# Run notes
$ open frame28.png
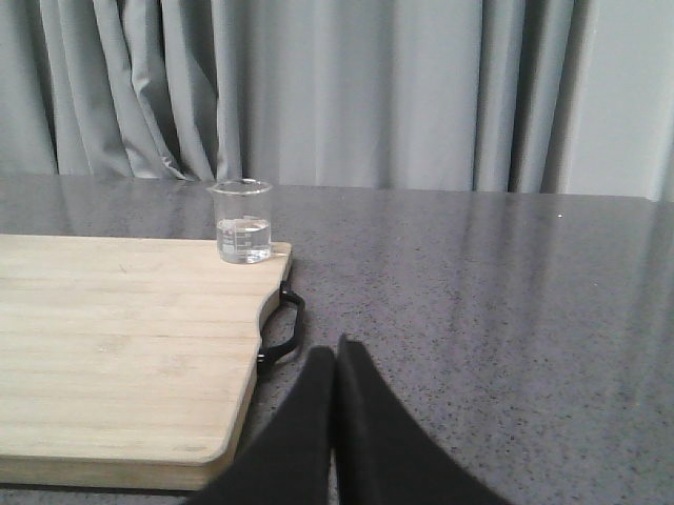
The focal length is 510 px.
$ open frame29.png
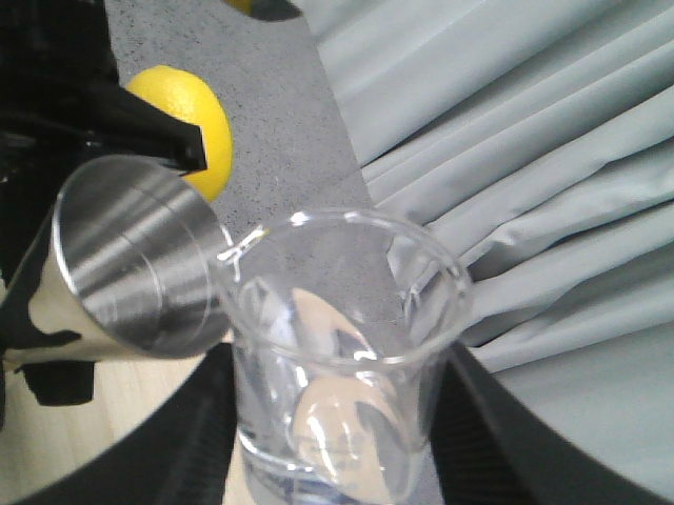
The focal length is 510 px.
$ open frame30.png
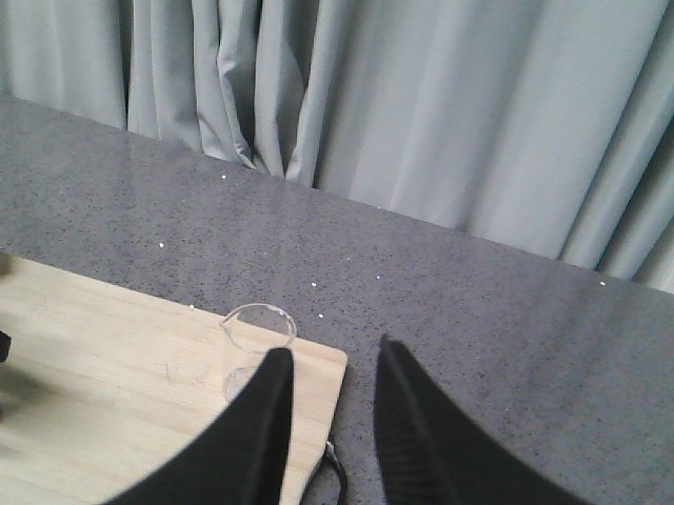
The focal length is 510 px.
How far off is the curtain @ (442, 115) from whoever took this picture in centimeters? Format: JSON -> {"value_cm": 62.7}
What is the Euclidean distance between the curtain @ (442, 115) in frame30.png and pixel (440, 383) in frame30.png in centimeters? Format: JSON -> {"value_cm": 33.1}
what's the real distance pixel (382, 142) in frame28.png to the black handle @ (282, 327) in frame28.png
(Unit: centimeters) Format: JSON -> {"value_cm": 46.2}
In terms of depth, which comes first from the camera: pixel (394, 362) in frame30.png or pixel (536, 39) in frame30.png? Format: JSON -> {"value": "pixel (394, 362) in frame30.png"}
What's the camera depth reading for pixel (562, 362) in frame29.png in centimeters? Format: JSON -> {"value_cm": 55.1}
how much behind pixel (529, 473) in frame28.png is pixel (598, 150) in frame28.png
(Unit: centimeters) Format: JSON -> {"value_cm": 48.8}
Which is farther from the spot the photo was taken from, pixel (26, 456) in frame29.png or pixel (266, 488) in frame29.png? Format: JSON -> {"value": "pixel (26, 456) in frame29.png"}
